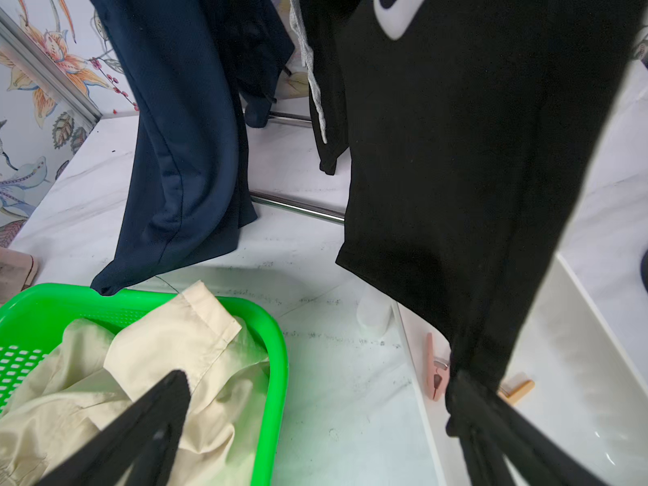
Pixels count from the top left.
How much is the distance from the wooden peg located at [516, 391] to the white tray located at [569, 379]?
5.1 centimetres

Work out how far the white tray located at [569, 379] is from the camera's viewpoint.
26.6 centimetres

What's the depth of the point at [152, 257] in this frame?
29.3 centimetres

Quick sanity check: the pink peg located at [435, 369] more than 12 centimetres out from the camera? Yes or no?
Yes

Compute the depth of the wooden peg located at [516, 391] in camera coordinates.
26.4 centimetres

